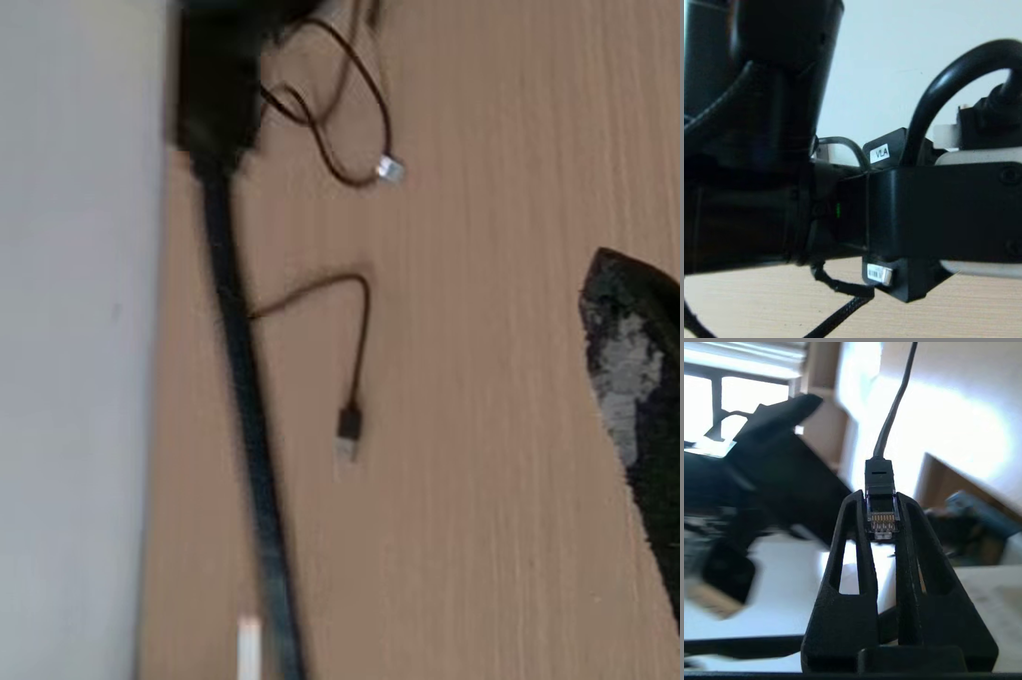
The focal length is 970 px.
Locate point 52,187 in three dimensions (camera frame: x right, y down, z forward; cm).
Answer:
(-19.6, -10.3, 62.9)

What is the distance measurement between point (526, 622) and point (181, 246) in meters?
0.351

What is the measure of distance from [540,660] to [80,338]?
13.73 inches

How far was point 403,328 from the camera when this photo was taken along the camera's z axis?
51.0 cm

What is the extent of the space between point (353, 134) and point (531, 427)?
0.680 ft

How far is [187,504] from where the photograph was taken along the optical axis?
601mm

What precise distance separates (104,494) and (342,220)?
236 millimetres

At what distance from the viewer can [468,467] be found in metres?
0.469

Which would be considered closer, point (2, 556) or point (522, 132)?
point (522, 132)

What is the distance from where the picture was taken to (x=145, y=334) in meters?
0.660

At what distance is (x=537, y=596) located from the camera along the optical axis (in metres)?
0.434

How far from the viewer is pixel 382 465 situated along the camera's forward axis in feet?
1.649

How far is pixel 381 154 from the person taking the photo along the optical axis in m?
0.540

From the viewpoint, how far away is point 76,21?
666 mm

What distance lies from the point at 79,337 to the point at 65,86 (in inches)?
7.05

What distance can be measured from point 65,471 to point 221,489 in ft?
0.338

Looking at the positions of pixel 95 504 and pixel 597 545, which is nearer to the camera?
pixel 597 545

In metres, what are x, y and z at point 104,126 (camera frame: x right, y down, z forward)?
(-0.170, -0.152, 0.667)

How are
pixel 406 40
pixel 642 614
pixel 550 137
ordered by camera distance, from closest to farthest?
pixel 642 614
pixel 550 137
pixel 406 40

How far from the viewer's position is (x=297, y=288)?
0.568 m

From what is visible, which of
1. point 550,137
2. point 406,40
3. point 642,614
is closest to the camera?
point 642,614

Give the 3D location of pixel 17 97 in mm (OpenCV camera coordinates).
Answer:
(-219, -164, 621)

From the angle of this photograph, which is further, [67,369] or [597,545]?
[67,369]
